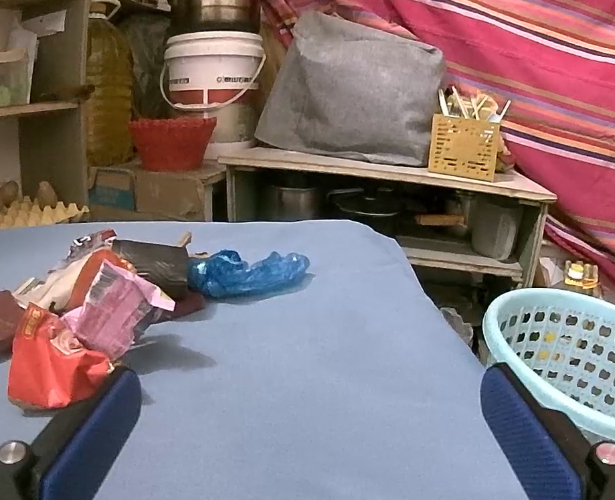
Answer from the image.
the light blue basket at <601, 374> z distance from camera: 38.1 centimetres
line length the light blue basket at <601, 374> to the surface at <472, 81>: 93.1 centimetres
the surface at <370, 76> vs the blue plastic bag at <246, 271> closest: the blue plastic bag at <246, 271>
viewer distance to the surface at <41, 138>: 89.0 centimetres
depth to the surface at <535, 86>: 99.9 centimetres
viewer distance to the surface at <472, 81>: 105.1 centimetres
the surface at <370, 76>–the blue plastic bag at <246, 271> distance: 67.3 centimetres
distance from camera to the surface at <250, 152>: 103.8 centimetres
